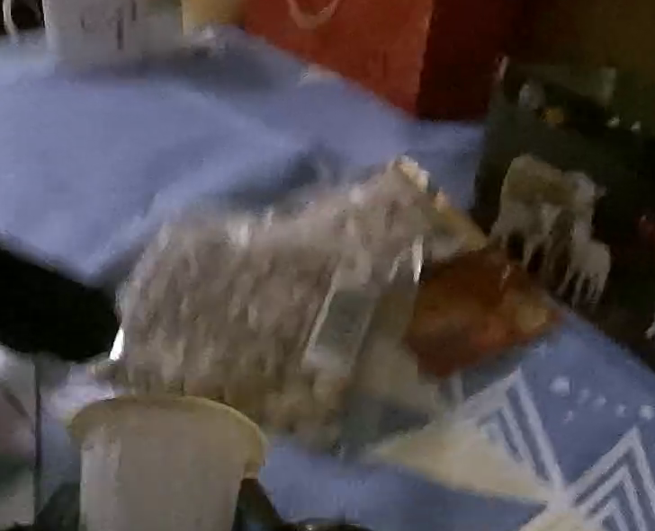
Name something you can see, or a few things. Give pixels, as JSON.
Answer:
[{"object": "small white jelly cup", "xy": [160, 508]}]

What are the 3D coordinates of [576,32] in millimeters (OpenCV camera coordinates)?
(195, -174, 463)

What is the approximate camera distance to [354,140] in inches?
14.88

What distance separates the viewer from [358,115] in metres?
0.42

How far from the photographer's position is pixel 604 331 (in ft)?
0.83

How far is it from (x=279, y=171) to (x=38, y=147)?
13.6 centimetres

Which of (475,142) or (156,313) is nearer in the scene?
(156,313)

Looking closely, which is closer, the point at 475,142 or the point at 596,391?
the point at 596,391

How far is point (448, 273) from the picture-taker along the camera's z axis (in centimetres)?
25.0

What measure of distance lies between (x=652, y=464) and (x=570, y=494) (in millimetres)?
36

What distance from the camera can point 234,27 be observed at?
573mm

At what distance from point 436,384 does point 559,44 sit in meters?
0.36

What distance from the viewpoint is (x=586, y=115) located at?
0.786 feet

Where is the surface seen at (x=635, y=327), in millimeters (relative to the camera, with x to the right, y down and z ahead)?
(121, 20, 240)

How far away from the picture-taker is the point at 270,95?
43.4 cm

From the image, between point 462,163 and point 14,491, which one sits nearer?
point 14,491

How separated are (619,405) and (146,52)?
1.417 feet

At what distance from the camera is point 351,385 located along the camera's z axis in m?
0.19
